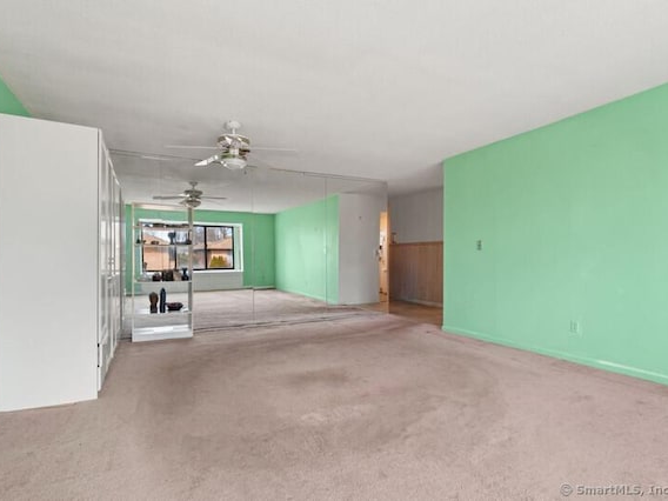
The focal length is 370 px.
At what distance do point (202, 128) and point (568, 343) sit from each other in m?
4.68

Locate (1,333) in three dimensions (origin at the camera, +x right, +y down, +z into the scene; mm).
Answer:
(-2350, 586, 2703)

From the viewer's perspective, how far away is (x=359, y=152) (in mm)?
5286

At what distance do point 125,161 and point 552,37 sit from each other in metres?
5.39

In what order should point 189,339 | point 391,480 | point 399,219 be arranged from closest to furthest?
point 391,480
point 189,339
point 399,219

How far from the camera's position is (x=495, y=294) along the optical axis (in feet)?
15.6

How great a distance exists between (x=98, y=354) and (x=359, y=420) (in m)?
2.11

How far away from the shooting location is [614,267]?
139 inches

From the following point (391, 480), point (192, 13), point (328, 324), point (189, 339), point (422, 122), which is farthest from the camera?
point (328, 324)

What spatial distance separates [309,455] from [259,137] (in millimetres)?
3709

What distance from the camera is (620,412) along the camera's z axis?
262 centimetres

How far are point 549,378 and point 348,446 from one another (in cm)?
221

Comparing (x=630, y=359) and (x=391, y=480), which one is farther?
(x=630, y=359)

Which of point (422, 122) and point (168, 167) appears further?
point (168, 167)

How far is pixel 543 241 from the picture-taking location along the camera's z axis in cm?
419

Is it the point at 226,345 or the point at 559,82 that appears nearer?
the point at 559,82

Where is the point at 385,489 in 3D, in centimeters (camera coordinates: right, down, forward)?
(25, 114, 178)

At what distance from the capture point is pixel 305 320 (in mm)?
6431

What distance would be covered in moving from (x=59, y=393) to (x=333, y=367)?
225 centimetres

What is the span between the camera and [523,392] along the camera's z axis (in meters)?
3.02

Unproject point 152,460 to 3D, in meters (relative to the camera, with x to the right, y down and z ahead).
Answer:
(-1.00, 1.15, 2.08)

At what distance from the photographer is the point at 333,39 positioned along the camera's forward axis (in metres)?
2.51

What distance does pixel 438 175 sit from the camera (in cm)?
674
